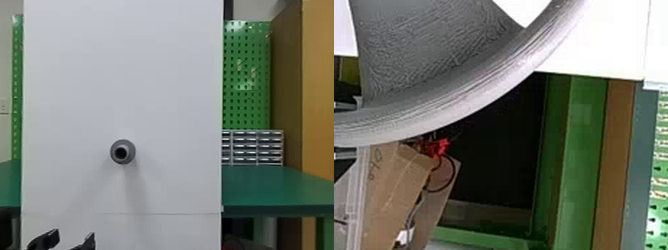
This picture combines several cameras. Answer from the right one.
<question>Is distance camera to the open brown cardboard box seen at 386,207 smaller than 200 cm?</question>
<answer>Yes</answer>
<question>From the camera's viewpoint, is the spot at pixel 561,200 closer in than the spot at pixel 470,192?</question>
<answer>Yes</answer>
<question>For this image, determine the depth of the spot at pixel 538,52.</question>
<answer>13 cm</answer>
